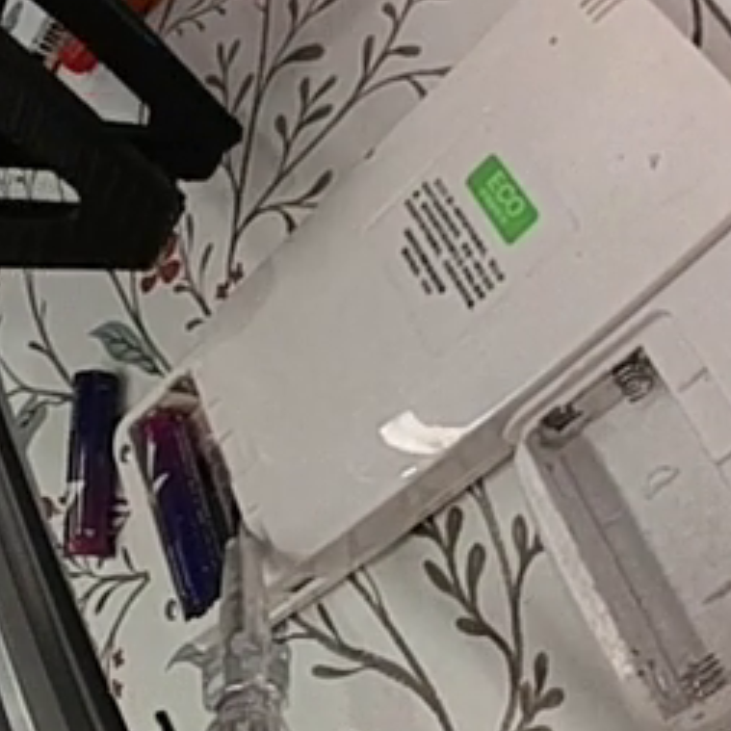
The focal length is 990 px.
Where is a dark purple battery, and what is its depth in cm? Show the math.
Location: (93, 515)
Edges: (92, 556), (97, 371)
Apparent span = √((97 - 92)² + (556 - 371)²) = 185 px
Real span ≈ 4.3 cm
Distance = focal length × real span / apparent span = 990 × 4.3 / 185 = 23.0 cm
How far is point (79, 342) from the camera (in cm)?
24.7
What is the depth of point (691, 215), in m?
0.121
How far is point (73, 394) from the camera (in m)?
0.228
